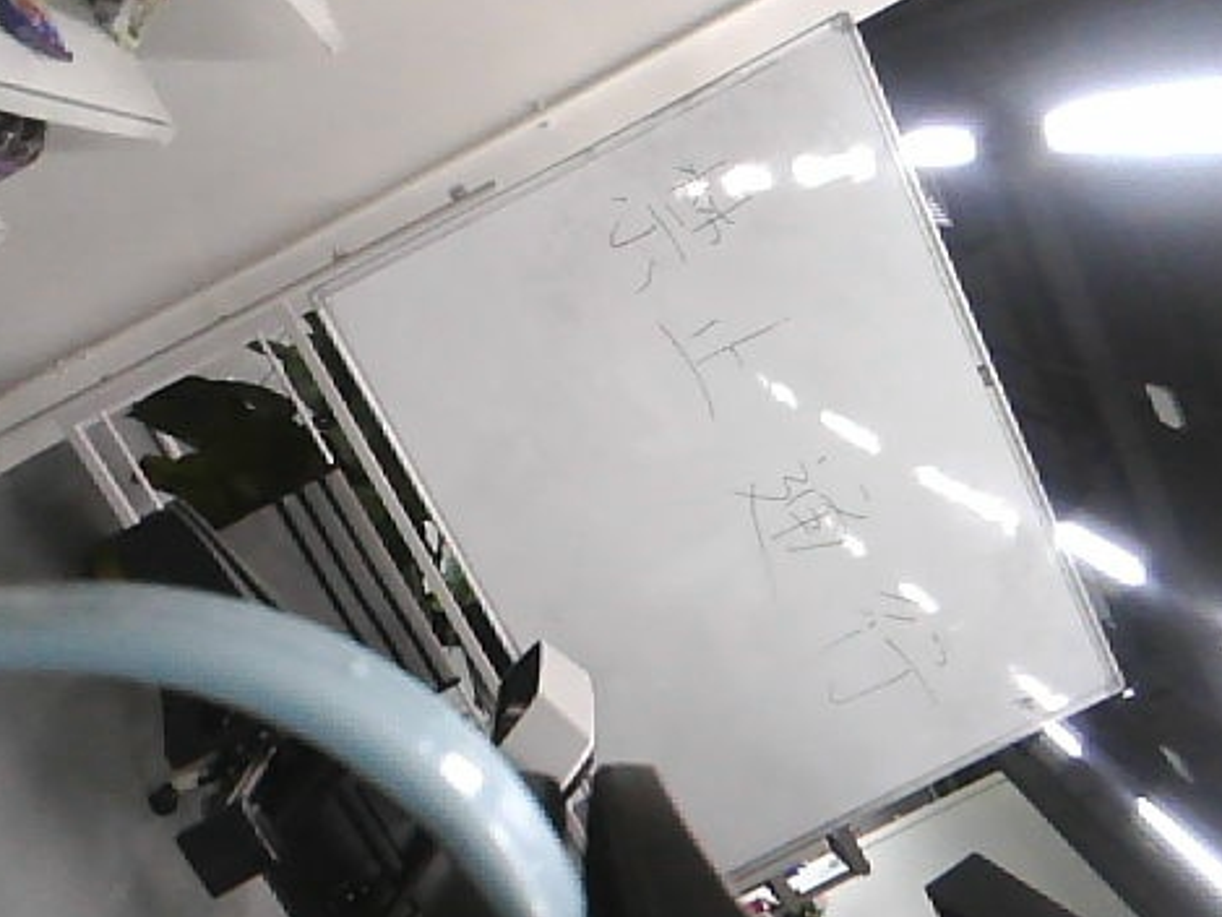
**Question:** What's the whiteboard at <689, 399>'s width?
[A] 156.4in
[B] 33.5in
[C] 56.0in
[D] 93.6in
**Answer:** B

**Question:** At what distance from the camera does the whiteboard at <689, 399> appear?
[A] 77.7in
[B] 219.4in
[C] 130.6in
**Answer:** A

